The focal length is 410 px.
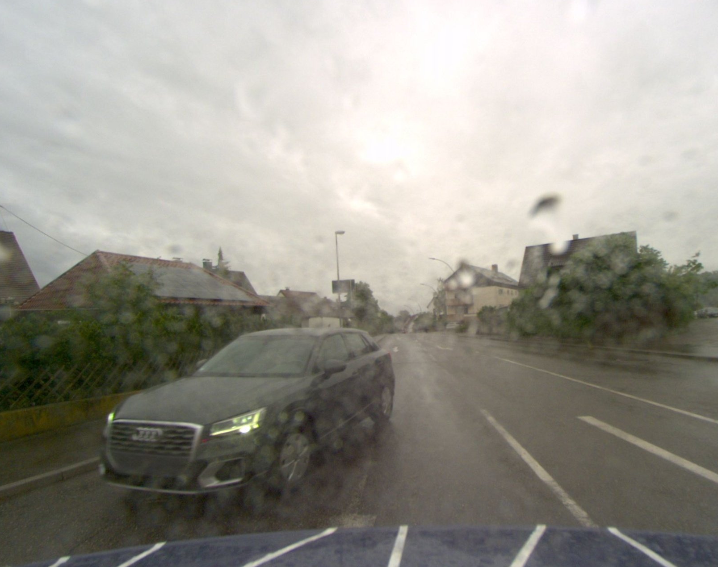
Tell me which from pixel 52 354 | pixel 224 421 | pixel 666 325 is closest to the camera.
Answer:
pixel 224 421

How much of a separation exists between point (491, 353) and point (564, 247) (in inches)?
1014

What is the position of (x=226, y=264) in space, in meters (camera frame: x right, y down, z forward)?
(-13.98, -1.81, 47.01)

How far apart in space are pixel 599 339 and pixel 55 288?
26.0 m

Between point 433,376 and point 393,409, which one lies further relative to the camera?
point 433,376

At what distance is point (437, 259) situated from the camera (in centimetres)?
5287

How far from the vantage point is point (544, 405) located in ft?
23.1

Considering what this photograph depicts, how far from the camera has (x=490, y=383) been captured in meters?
9.88

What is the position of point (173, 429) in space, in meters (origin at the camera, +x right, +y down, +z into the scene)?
(-1.45, 1.18, 3.36)

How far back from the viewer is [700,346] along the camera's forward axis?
14.5 meters

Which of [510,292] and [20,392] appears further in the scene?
[510,292]

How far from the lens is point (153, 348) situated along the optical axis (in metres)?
8.56

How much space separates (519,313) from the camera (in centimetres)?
2908

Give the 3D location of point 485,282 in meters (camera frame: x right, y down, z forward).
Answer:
(21.68, -0.04, 66.35)

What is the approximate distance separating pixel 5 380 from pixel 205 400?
4.30 m

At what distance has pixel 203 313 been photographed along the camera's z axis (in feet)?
59.7

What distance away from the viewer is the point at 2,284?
25764mm

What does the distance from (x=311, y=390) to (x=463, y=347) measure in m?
20.7

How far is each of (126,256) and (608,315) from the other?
23.9m

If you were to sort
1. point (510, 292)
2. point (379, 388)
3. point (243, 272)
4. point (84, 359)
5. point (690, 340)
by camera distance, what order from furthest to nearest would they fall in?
1. point (510, 292)
2. point (243, 272)
3. point (690, 340)
4. point (84, 359)
5. point (379, 388)

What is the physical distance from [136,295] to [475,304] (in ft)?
200

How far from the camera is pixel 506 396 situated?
26.8 feet
